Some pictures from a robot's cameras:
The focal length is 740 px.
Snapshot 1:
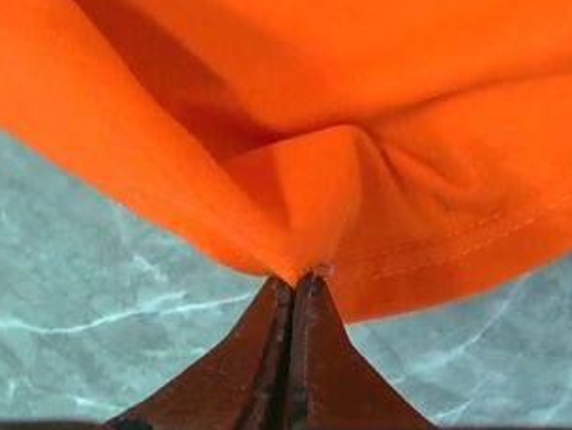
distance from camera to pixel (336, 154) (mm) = 184
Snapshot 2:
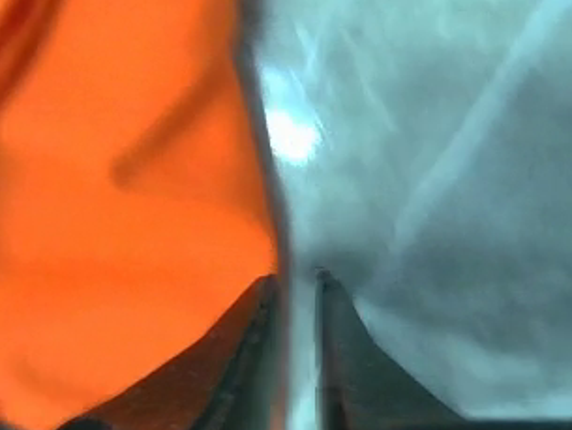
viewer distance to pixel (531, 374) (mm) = 151
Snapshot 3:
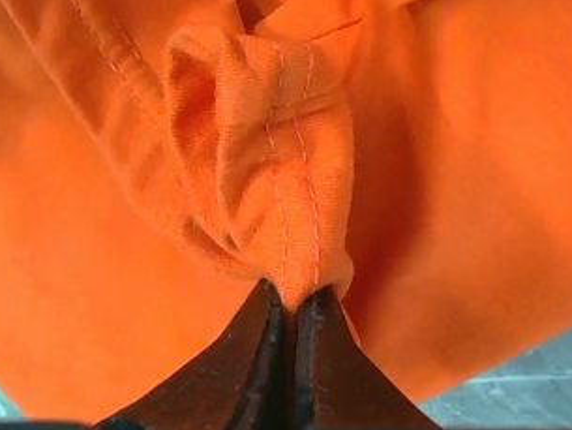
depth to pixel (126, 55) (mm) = 157
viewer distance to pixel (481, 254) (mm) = 167
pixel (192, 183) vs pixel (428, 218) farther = pixel (428, 218)
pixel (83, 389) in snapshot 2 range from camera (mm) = 184
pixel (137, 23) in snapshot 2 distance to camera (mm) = 140
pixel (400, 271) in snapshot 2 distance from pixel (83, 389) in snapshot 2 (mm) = 86
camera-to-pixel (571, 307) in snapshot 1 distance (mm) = 208
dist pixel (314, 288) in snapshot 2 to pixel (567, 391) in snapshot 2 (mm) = 57
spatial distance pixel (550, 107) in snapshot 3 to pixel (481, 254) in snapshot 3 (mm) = 36
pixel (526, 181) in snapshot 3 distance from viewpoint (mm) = 159
